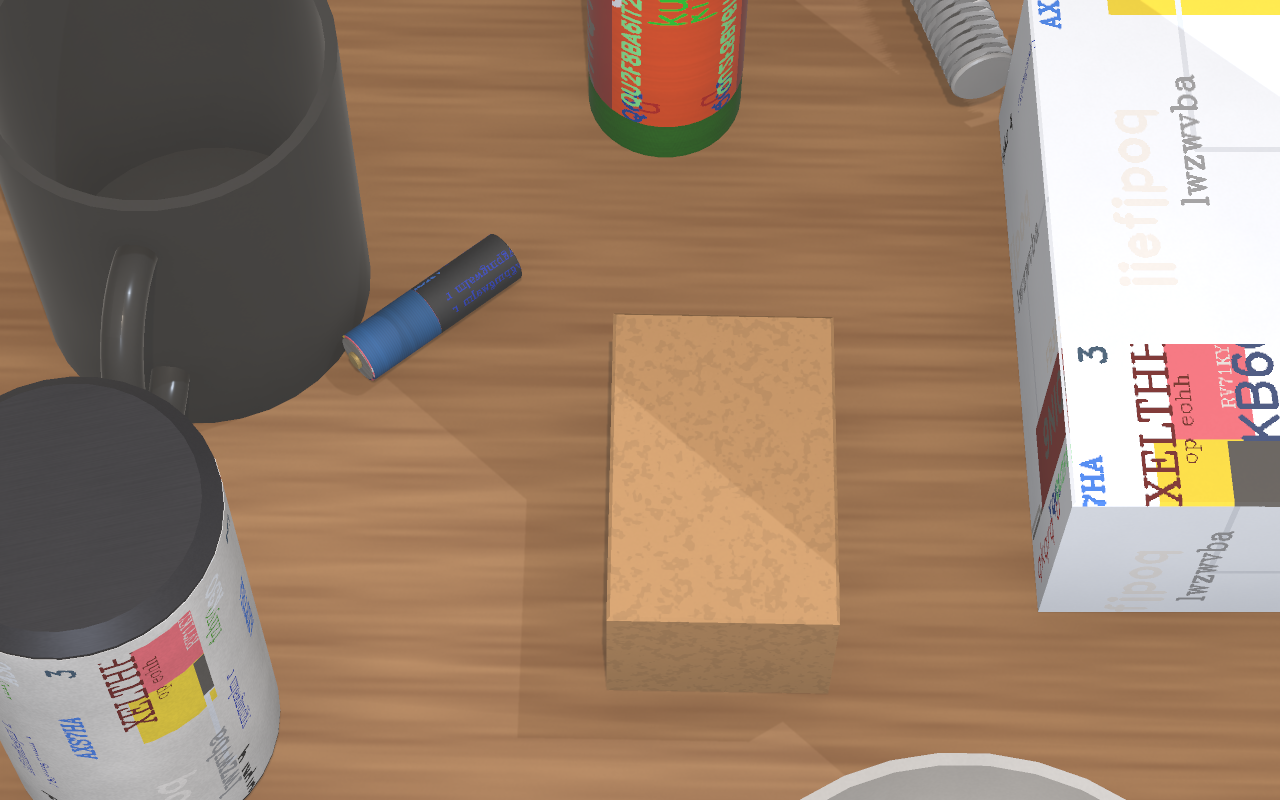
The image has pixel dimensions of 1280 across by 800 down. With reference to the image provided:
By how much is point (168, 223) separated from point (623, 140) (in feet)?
0.54

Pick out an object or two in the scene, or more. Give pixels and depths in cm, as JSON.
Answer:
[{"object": "box", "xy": [722, 504], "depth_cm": 66.9}, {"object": "battery", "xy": [431, 307], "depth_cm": 73.0}]

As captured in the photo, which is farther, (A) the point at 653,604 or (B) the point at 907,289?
(B) the point at 907,289

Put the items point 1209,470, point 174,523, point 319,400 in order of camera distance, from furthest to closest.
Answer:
point 319,400
point 1209,470
point 174,523

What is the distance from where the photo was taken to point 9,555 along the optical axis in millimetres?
574

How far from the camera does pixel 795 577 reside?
2.166ft

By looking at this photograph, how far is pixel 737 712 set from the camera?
0.69m

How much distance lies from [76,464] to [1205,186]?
0.29 metres

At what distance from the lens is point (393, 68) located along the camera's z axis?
0.78m

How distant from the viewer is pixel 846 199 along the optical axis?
763 millimetres

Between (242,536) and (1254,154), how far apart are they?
0.27m

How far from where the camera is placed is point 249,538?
2.336 ft

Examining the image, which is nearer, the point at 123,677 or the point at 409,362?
the point at 123,677

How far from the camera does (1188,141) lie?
70.0cm

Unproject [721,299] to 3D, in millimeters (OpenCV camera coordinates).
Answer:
(22, -27, 747)

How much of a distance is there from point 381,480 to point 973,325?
0.16 metres

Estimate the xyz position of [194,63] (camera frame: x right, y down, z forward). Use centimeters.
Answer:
(-11.7, -8.8, 73.0)

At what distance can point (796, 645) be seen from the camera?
66.6 cm
